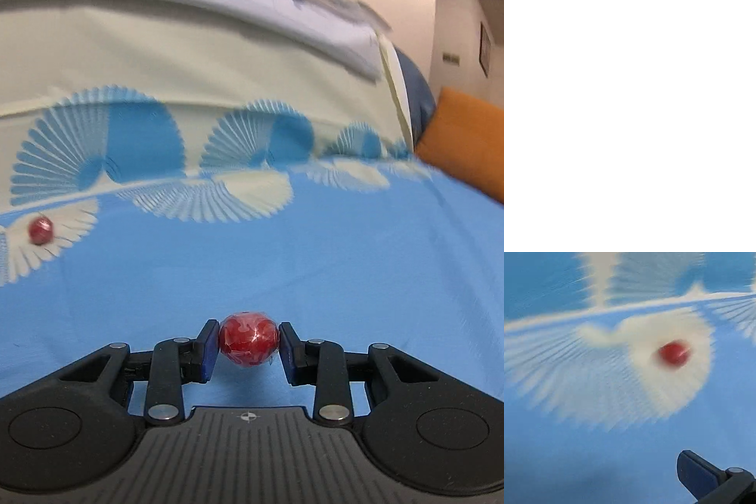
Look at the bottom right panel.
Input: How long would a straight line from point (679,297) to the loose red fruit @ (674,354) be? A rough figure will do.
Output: Approximately 0.12 m.
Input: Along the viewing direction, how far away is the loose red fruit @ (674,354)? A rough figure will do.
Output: Roughly 0.31 m from the viewpoint.
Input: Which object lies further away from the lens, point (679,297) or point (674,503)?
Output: I think point (679,297).
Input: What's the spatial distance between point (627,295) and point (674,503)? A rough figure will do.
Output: roughly 0.26 m
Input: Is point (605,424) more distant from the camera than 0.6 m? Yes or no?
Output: No.
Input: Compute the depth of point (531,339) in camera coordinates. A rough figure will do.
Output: About 0.31 m.
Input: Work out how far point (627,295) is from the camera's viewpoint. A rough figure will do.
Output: The camera is 0.35 m from point (627,295).
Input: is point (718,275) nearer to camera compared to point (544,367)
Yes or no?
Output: No.
